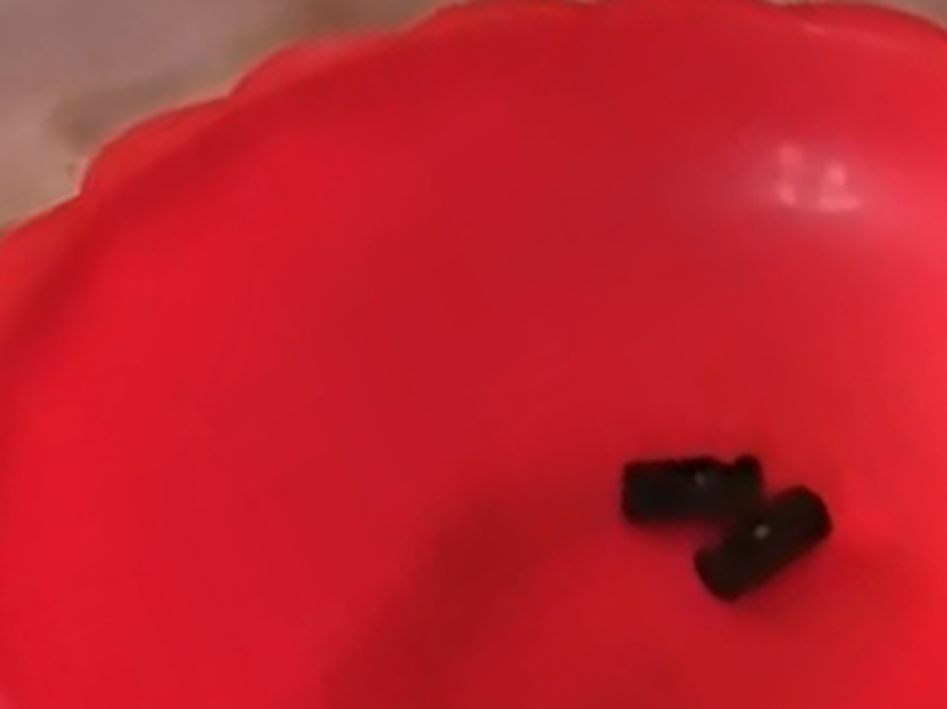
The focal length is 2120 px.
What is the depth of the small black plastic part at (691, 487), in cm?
41.6
